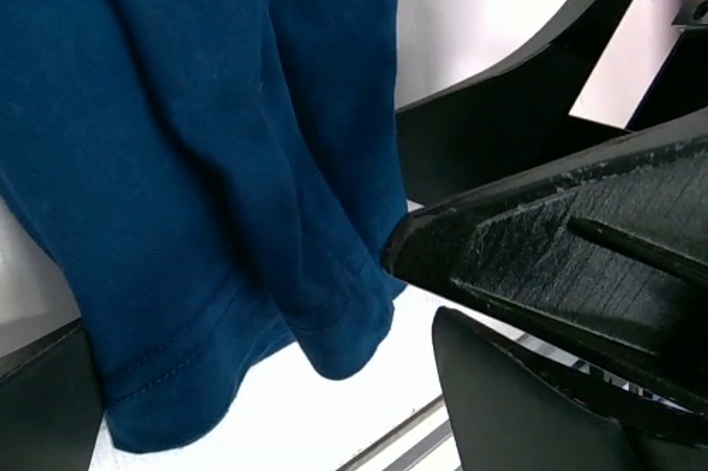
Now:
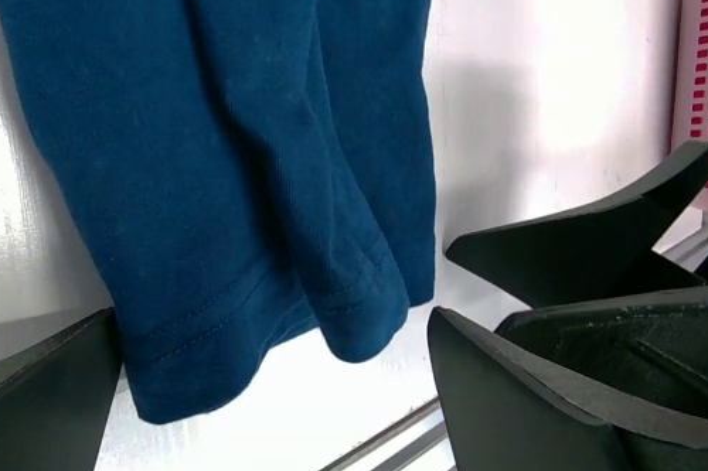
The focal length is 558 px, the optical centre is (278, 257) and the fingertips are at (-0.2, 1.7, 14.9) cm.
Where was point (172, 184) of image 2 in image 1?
[123, 220]
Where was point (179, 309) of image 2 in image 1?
[141, 348]
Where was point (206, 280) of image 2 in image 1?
[168, 316]
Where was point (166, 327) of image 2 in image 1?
[128, 367]
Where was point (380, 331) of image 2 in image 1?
[362, 345]
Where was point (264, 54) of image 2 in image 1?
[209, 71]
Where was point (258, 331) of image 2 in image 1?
[232, 356]
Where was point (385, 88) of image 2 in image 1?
[353, 86]
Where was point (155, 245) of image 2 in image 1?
[111, 286]
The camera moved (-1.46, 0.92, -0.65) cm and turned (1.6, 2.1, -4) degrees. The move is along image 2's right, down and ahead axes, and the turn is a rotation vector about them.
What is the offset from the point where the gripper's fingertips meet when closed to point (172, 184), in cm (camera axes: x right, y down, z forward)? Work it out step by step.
Same point in image 1: (123, 220)
Lens distortion: small
With the camera's turn undone = (123, 220) rotated by (-1.6, -2.1, 4) degrees = (103, 224)
Shift in x = 103 - 172 = -69 px
Pixels from centre = 103 - 278 = -175 px
Depth = (focal length × move right - pixels from centre × move ahead) / shift = (558 × (-1.46) - (-175) × (-0.65)) / (-69) = (-814.68 - 113.75) / (-69) = -928.43 / (-69) = 13.5 cm
Right of the camera = (x - centre x) × depth / focal length = (172 - 278) × 13.5 / 558 = -2.6 cm
Down from the camera = (y - centre y) × depth / focal length = (184 - 257) × 13.5 / 558 = -1.8 cm
Offset = (right, down, depth) - fingertips = (-2.6, -1.8, 13.5) - (-0.2, 1.7, 14.9) = (-2.4, -3.5, -1.4) cm
Would closing now pinch that exact spot? no
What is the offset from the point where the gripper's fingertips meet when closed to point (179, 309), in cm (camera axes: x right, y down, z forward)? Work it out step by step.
Same point in image 1: (141, 348)
Lens distortion: small
With the camera's turn undone = (141, 348) rotated by (-1.6, -2.1, 4) degrees = (112, 354)
Shift in x = 112 - 179 = -67 px
Pixels from centre = 112 - 278 = -166 px
Depth = (focal length × move right - pixels from centre × move ahead) / shift = (558 × (-1.46) - (-166) × (-0.65)) / (-67) = (-814.68 - 107.9) / (-67) = -922.58 / (-67) = 13.8 cm
Right of the camera = (x - centre x) × depth / focal length = (179 - 278) × 13.8 / 558 = -2.4 cm
Down from the camera = (y - centre y) × depth / focal length = (309 - 257) × 13.8 / 558 = 1.3 cm
Offset = (right, down, depth) - fingertips = (-2.4, 1.3, 13.8) - (-0.2, 1.7, 14.9) = (-2.2, -0.4, -1.1) cm
Would closing now pinch that exact spot? maybe
